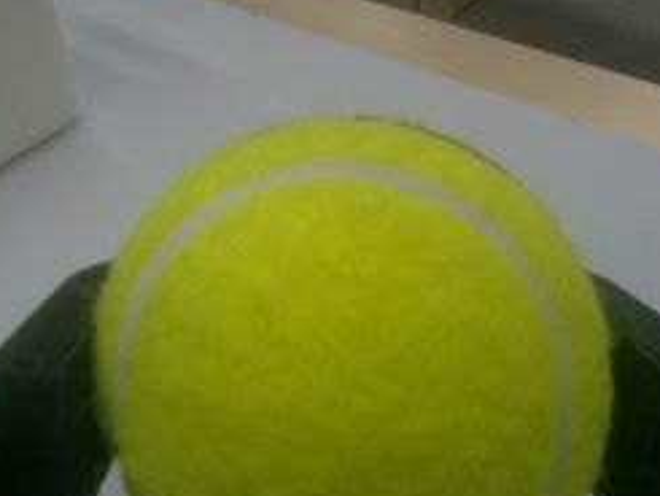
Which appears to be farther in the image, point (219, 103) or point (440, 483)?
point (219, 103)

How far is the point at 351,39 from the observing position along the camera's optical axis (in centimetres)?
39.4

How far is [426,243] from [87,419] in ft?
0.153

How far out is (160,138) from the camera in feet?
0.897

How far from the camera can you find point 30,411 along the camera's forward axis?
61 mm

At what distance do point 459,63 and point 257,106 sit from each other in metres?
0.148

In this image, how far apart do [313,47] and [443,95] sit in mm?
84

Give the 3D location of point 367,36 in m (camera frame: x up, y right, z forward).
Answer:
(0.142, 0.024, 0.399)

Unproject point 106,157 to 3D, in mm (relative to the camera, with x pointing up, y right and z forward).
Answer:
(42, -103, 262)

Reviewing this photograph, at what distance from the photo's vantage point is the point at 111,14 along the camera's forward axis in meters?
0.363

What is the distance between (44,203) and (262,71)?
0.456 ft

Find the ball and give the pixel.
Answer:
(354,349)

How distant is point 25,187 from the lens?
0.246m

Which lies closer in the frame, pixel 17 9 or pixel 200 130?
pixel 17 9

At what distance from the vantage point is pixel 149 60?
1.066 ft

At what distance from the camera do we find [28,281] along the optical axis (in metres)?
0.211

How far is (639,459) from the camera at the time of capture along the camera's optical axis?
0.073 meters

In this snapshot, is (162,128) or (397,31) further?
(397,31)
